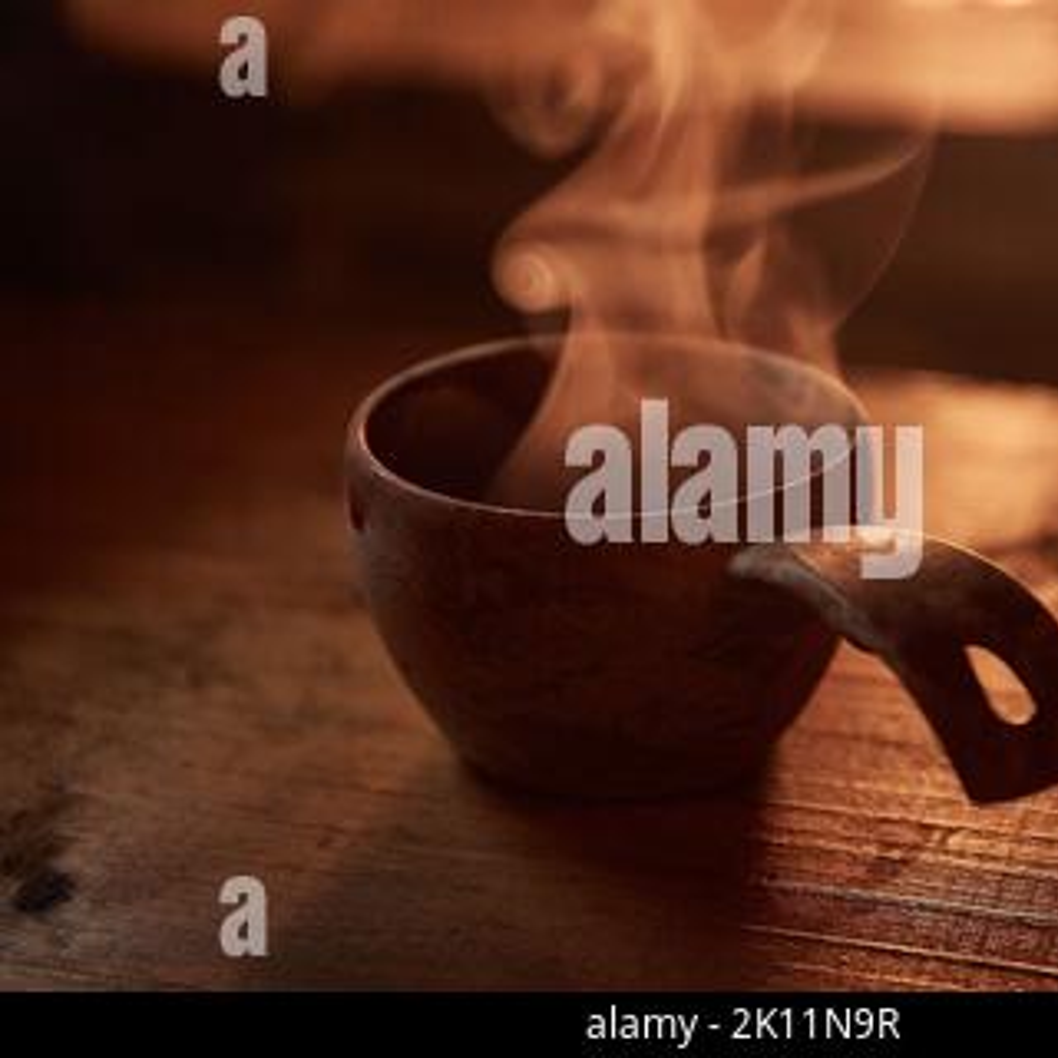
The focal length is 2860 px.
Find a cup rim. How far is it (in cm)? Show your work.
Location: (527, 345)
Opposite edges: (348, 431), (838, 378)
Span in pixels = √((838 - 348)² + (431 - 378)²) = 493 px
True span ≈ 9.7 cm
Depth = focal length · true span / span in pixels = 2860 · 9.7 / 493 = 56.3 cm
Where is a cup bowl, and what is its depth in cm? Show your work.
Location: (563, 603)
Opposite edges: (358, 418), (762, 755)
Span in pixels = √((762 - 358)² + (755 - 418)²) = 526 px
True span ≈ 9.5 cm
Depth = focal length · true span / span in pixels = 2860 · 9.5 / 526 = 51.7 cm
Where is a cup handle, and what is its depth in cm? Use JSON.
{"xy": [940, 659], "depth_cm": 46.6}
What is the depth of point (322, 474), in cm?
68.9
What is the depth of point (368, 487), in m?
0.519
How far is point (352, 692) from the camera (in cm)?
57.7
